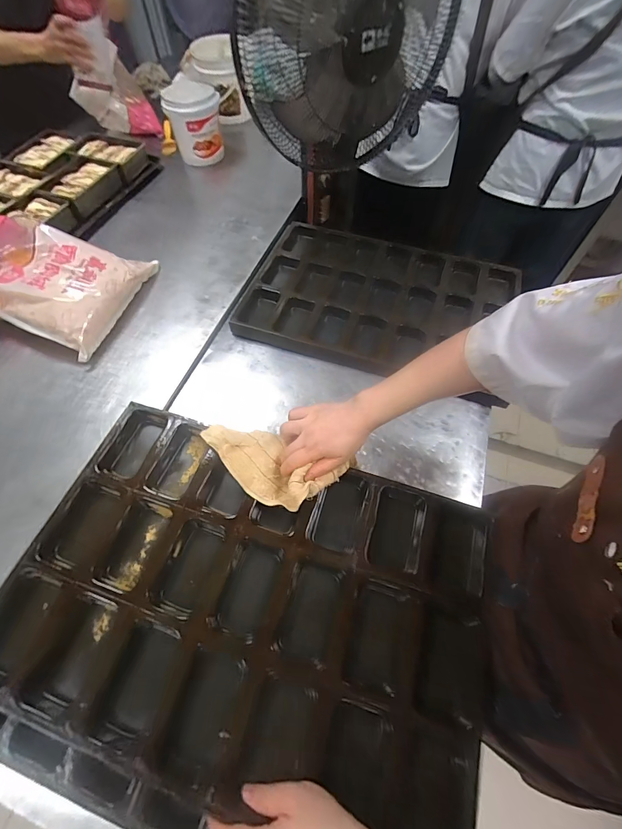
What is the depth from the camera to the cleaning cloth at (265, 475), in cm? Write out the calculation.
Opposite edges: (202, 431), (337, 481)
Real size across the line of sight ≈ 21.4 cm
Size in the image = √((337 − 202)² + (481 − 431)²) = 144 px
Focal length ≈ 350 px
Depth = focal length × real size ÷ size in the image = 350 × 21.4 ÷ 144 = 52.0 cm
